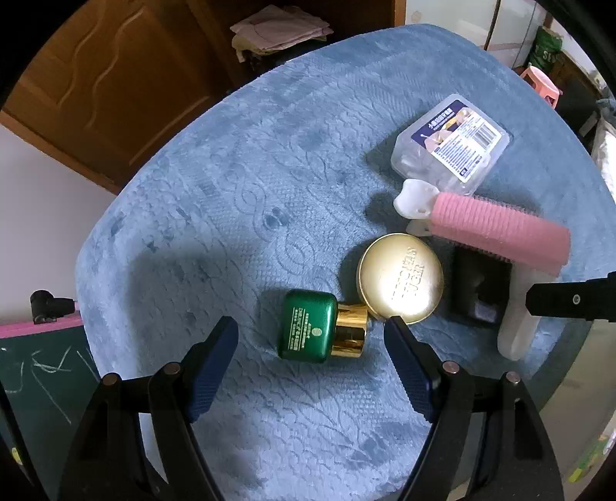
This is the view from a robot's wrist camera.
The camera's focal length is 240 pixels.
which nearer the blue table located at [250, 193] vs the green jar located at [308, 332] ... The green jar
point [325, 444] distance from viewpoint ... 12.1 cm
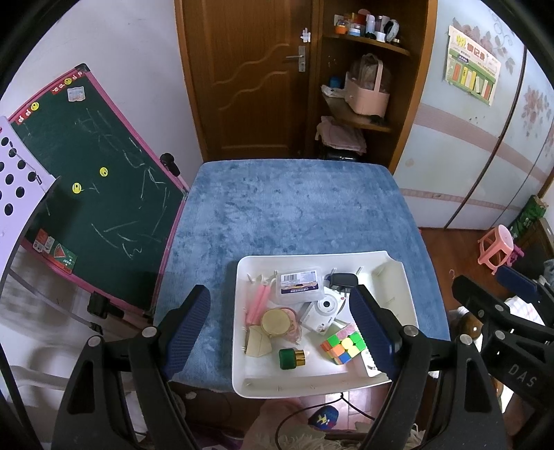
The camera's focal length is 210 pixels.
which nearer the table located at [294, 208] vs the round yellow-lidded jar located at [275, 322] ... The round yellow-lidded jar
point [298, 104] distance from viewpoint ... 126.9 cm
